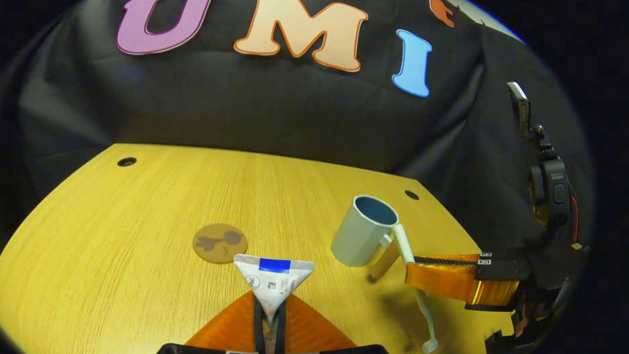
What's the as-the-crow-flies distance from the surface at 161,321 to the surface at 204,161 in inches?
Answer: 18.1 inches
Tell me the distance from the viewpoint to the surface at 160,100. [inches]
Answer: 17.6 inches
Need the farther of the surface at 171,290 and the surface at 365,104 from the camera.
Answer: the surface at 365,104
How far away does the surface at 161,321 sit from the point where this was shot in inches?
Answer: 5.6 inches
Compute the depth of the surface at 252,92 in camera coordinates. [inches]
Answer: 20.5 inches
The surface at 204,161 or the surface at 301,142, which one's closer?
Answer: the surface at 204,161
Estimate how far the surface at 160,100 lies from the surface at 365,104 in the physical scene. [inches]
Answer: 22.9 inches
